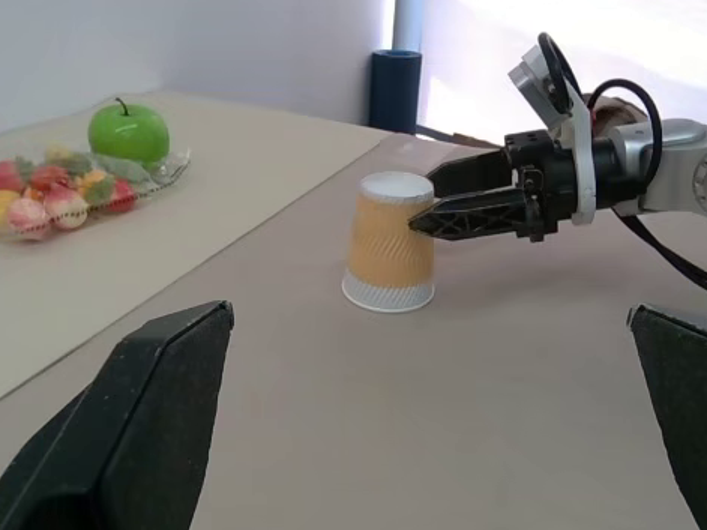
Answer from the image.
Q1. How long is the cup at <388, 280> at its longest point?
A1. 0.102 metres

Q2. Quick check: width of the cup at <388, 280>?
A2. 0.059 metres

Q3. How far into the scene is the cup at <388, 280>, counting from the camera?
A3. 0.429 metres

